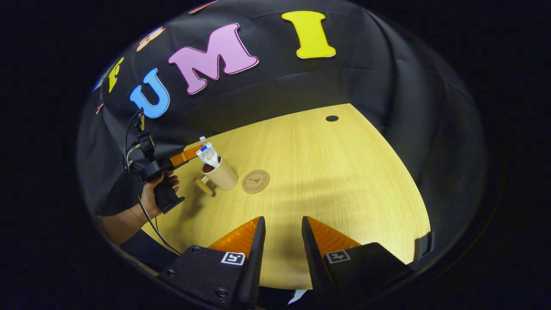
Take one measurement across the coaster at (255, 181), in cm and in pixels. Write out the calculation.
Actual size: about 9.4 cm
Opposite edges: (242, 188), (269, 174)
Size in pixels = sqrt((269 - 242)^2 + (188 - 174)^2) = 30 px
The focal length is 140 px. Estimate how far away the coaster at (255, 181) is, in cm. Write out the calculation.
Distance from the camera = focal length * actual size / size in pixels = 140 * 9.4 / 30 = 43.9 cm
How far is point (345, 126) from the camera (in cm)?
46.0
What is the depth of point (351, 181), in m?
0.294
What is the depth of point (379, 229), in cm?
17.9
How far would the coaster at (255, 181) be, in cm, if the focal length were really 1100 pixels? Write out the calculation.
Distance from the camera = focal length * actual size / size in pixels = 1100 * 9.4 / 30 = 344.7 cm
